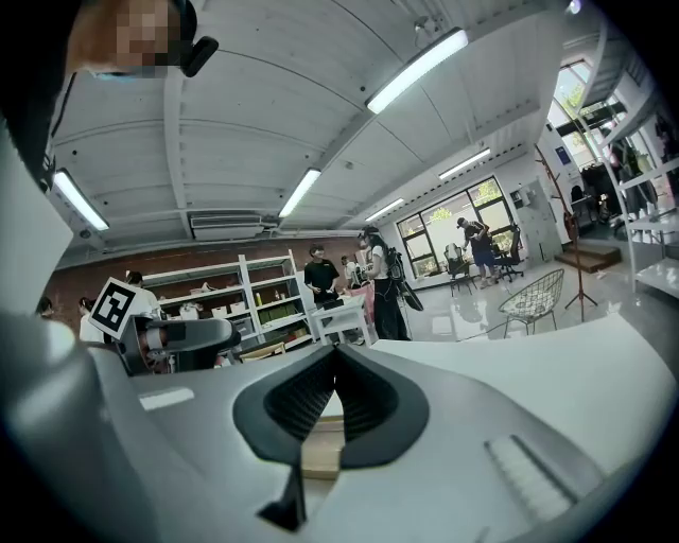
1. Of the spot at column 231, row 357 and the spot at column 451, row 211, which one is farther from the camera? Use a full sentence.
Between the spot at column 451, row 211 and the spot at column 231, row 357, the greater distance from the camera belongs to the spot at column 451, row 211.
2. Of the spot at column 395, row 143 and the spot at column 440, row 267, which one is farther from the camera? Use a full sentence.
Between the spot at column 440, row 267 and the spot at column 395, row 143, the greater distance from the camera belongs to the spot at column 440, row 267.
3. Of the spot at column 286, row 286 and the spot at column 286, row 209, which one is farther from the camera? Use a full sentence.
Between the spot at column 286, row 209 and the spot at column 286, row 286, the greater distance from the camera belongs to the spot at column 286, row 286.
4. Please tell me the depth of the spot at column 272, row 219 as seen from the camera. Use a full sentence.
Judging by eye, the spot at column 272, row 219 is 3.39m from the camera.
